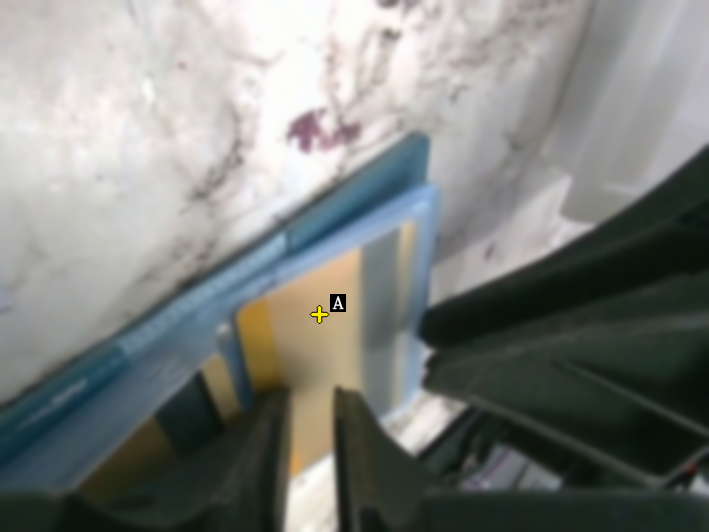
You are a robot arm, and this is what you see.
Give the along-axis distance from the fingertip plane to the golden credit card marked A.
1.2 cm
